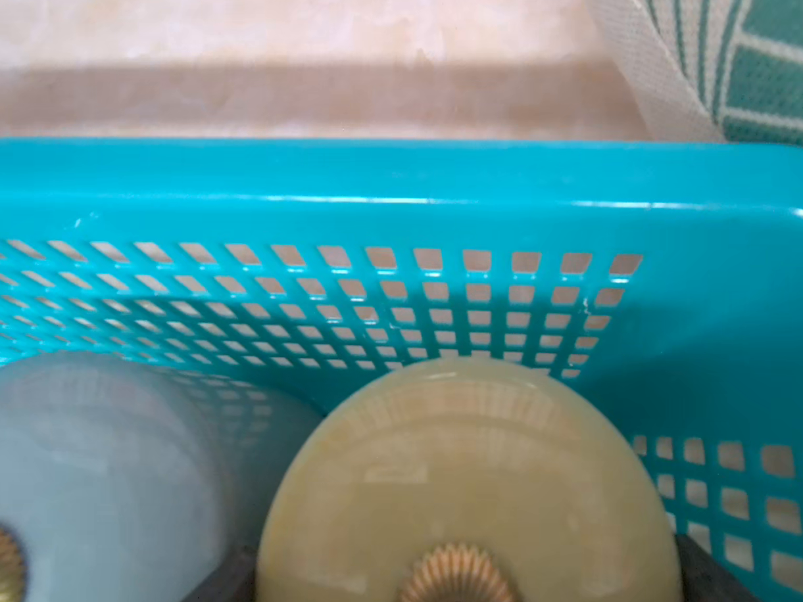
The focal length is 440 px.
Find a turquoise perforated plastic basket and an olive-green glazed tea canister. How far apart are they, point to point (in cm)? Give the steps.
Turquoise perforated plastic basket: at (439, 186), depth ≈ 8.8 cm
Olive-green glazed tea canister: at (467, 482), depth ≈ 7.7 cm
Difference across the image ≈ 5.1 cm
Depth difference = 8.8 - 7.7 = 1.1 cm
Distance = √(difference across the image² + depth difference²) = √(5.1² + 1.1²) = 5.2 cm
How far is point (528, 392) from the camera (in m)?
0.084
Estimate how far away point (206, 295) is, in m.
0.127
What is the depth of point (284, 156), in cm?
9.1
